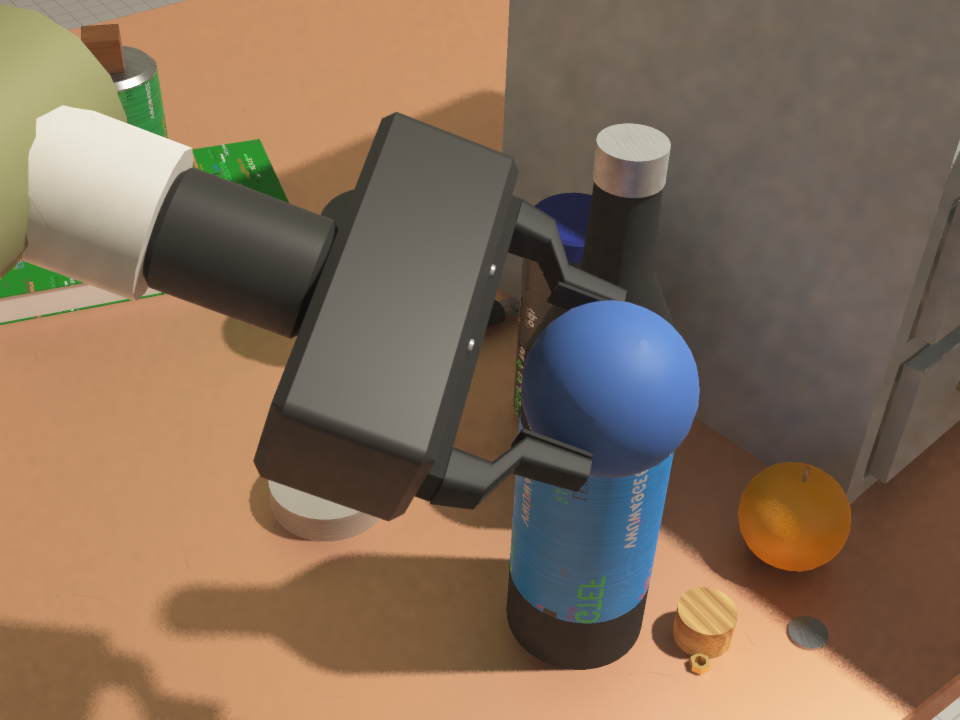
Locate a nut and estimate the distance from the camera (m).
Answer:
[701,659], 0.668 m

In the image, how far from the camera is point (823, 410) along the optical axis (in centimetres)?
73.2

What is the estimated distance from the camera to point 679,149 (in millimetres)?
727

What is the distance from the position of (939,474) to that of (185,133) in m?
0.681

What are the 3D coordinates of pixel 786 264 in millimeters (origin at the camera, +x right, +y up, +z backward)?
(175, 54, -704)

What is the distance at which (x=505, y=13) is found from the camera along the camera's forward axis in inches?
50.74

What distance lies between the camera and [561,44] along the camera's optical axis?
76.3 centimetres

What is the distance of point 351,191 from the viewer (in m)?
0.819

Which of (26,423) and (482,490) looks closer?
(482,490)

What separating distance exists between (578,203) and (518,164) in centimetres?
12.3

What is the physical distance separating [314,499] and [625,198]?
313mm

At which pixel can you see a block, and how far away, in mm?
(105, 46), 842 mm

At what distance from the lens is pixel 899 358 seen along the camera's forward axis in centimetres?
68.9

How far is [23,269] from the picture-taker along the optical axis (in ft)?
2.897

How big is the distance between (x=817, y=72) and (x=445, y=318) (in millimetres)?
312

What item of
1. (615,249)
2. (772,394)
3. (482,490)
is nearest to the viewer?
(482,490)

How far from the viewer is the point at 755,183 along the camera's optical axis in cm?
69.5

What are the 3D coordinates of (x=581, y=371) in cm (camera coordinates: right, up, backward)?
(3.5, -0.4, -42.9)

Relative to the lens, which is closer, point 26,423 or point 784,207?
point 784,207
